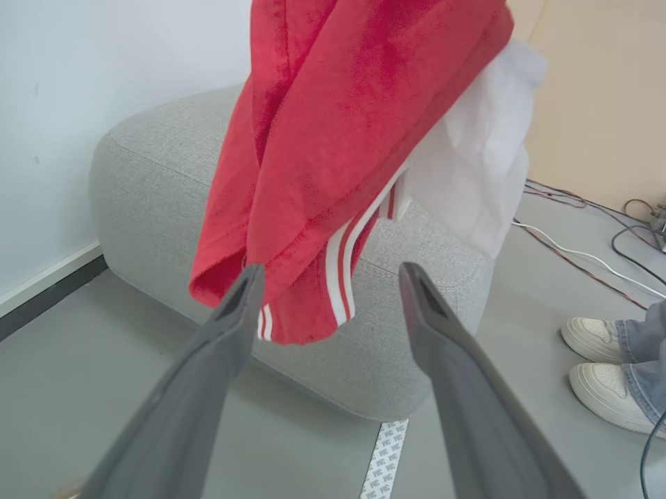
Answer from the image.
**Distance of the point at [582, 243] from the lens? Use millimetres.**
That's 1055 mm.

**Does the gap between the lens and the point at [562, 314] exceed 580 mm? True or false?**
true

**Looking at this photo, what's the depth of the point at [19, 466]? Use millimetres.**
The point at [19, 466] sits about 383 mm away.

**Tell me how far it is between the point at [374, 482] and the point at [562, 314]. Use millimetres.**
About 610 mm apart.

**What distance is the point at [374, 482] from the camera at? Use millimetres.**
Somewhere near 470 mm.

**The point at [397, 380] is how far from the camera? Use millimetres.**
378 mm or so.

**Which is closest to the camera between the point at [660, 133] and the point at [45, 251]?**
The point at [45, 251] sits closer.

